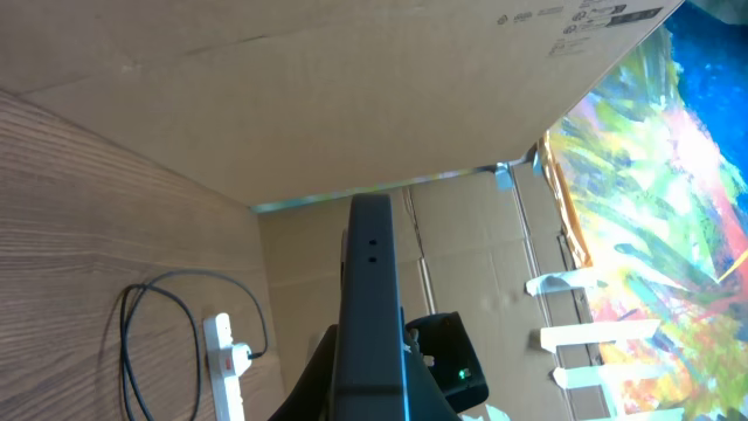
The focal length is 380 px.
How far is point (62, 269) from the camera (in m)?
0.385
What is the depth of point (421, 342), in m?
0.283
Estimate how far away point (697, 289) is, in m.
1.051
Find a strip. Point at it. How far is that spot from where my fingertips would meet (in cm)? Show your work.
Where the fingertips would meet: pixel (371, 345), depth ~ 9.5 cm
Strip: pixel (629, 329), depth ~ 103.0 cm
Forward = object depth - fingertip depth = 103.0 - 9.5 = 93.5 cm
Right of the fingertips ~ 69.7 cm
Down from the fingertips ~ 28.9 cm
Distance = sqrt(forward**2 + right**2 + down**2) = sqrt(93.5**2 + 69.7**2 + 28.9**2) = 120.1 cm
